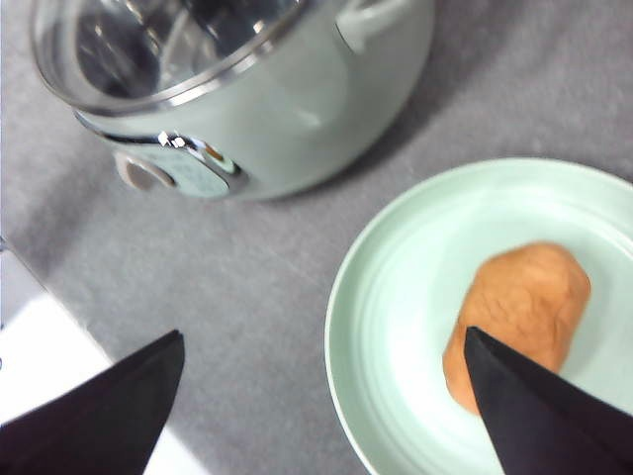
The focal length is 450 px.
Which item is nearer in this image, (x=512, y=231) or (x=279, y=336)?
(x=512, y=231)

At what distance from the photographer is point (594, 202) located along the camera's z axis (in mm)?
243

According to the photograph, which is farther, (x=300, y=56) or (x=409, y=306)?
(x=409, y=306)

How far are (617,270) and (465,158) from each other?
11.0 cm

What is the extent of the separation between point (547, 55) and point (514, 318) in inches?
7.55

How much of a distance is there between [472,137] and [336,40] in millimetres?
124

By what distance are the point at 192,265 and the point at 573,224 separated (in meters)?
0.269

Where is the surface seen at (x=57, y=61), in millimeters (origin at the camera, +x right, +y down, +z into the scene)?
(-171, -112, 288)

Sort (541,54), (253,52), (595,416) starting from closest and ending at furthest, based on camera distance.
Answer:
(595,416)
(253,52)
(541,54)

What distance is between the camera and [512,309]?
0.202 metres

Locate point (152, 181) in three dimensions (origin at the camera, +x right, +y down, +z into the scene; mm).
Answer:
(-112, -36, 292)

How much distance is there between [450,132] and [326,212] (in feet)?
0.334

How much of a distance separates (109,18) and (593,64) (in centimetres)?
33.7

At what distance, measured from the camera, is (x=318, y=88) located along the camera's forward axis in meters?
0.238

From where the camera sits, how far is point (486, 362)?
111 millimetres

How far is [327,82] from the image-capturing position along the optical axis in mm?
238

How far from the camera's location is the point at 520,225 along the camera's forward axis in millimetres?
264

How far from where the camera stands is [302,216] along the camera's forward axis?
332 millimetres

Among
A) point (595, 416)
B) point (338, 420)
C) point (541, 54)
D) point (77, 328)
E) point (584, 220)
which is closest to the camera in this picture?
point (595, 416)

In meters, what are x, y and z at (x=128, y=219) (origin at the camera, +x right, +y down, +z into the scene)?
(-0.177, -0.015, 0.403)

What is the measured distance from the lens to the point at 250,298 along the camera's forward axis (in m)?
0.328

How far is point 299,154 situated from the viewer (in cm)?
27.1

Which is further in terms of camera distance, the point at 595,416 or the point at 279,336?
the point at 279,336
